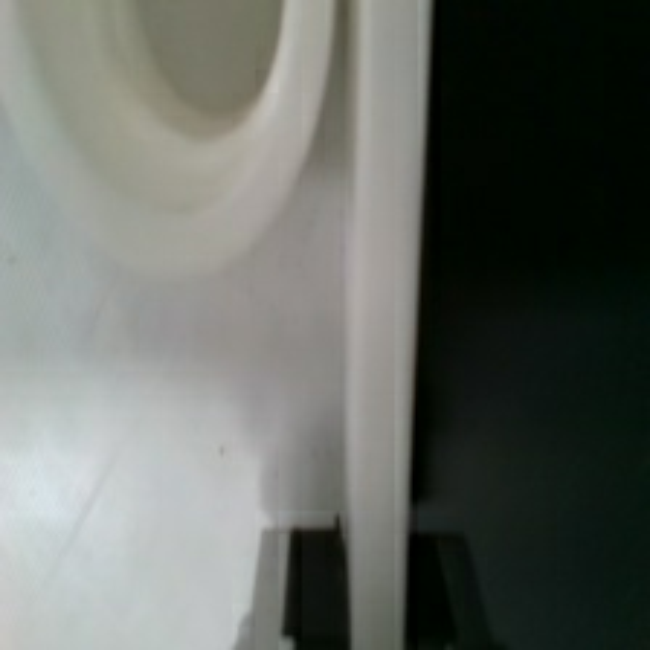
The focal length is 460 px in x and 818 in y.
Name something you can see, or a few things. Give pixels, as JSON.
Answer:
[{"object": "round socket", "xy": [181, 88]}]

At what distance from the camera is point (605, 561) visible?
0.11 m

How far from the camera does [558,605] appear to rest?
112 millimetres
